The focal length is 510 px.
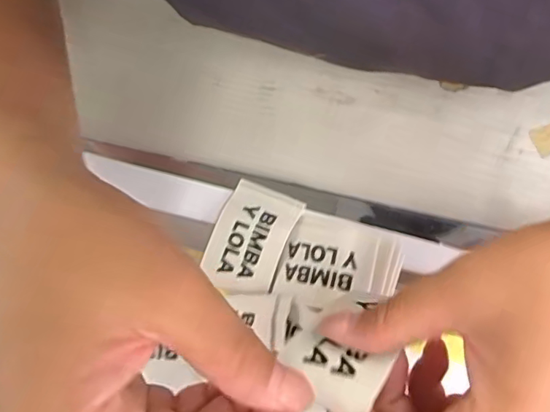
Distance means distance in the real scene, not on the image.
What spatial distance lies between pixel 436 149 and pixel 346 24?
4.70 inches

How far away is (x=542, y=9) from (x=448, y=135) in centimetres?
12.9

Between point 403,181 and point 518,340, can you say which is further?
point 403,181

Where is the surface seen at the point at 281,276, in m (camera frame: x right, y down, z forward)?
(0.007, 0.035, 0.285)

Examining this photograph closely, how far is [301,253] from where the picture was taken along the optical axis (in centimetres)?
28.1

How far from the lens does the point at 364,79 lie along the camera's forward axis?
31.3cm

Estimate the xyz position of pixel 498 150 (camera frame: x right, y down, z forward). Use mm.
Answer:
(135, -33, 285)

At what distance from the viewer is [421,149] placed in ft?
0.98

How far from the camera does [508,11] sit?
0.17 meters

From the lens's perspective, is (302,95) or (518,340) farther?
(302,95)

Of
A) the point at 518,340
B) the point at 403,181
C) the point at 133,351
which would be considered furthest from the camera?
the point at 403,181

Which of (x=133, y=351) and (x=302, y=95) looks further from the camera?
(x=302, y=95)

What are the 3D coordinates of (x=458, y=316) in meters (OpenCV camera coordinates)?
(0.063, 0.037, 0.172)

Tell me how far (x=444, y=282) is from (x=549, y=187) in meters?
0.14

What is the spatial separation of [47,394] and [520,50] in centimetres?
20.3

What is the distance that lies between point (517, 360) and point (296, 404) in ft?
0.26

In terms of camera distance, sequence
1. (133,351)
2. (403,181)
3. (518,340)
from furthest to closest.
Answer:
(403,181), (133,351), (518,340)

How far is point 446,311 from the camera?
176 mm

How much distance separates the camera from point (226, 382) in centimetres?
18.6

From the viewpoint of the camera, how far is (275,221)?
0.29 m

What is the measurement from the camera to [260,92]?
33.0 centimetres

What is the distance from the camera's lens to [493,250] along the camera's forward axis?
0.563 ft

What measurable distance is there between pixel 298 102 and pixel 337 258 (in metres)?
0.11
